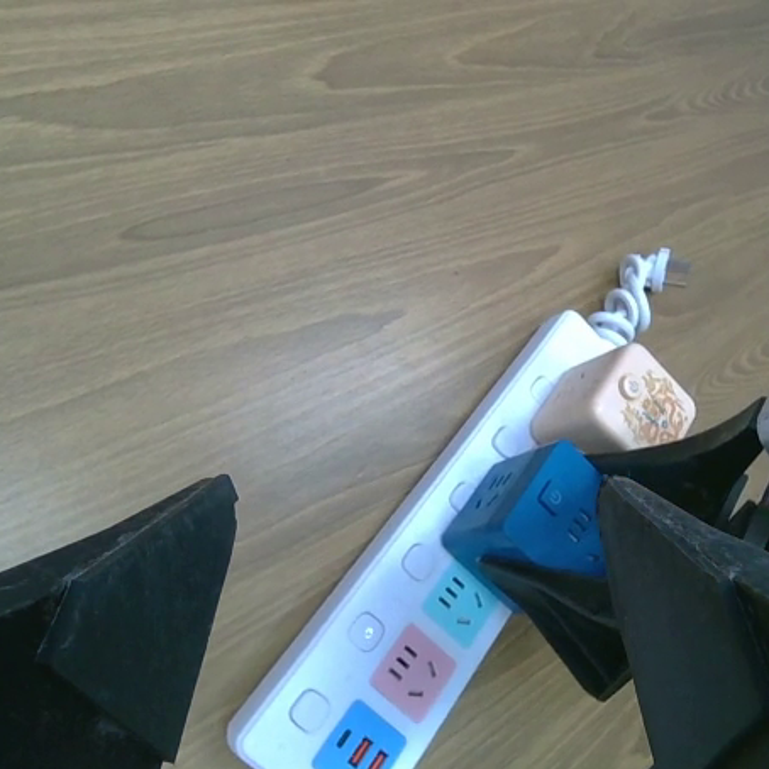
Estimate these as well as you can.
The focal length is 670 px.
would the gripper's fingertips end up short of the beige plug after going 7.4 cm forward? Yes or no?
yes

Imagine someone sliding the power strip over to the beige plug. Right or left, in the image?
right

Up or down in the image: which way must the beige plug move to reach the power strip?
down

